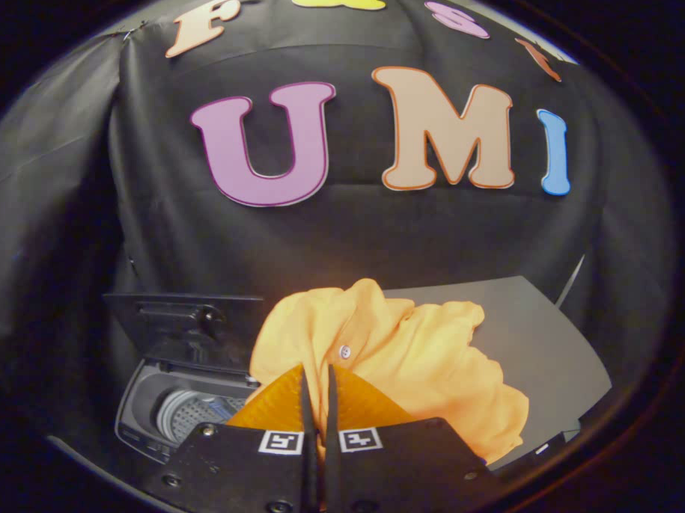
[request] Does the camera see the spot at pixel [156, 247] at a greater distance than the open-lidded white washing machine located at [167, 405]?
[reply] Yes
